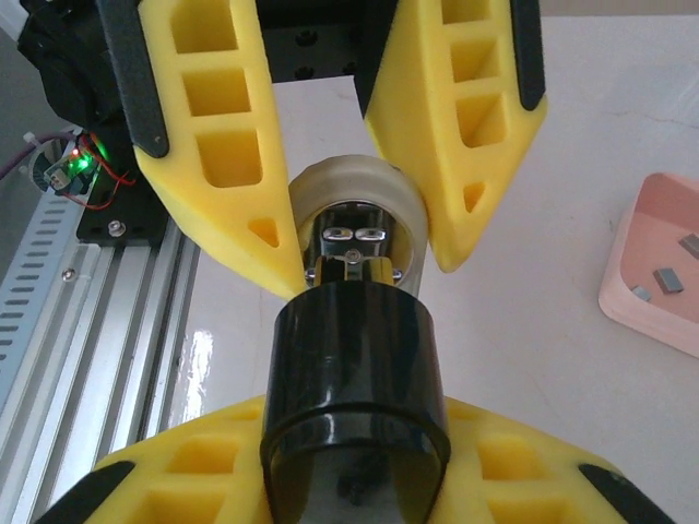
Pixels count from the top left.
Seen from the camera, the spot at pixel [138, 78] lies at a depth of 0.073 m.
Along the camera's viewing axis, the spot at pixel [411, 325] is 0.065 m out.
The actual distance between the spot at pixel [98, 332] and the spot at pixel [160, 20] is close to 0.300 m.
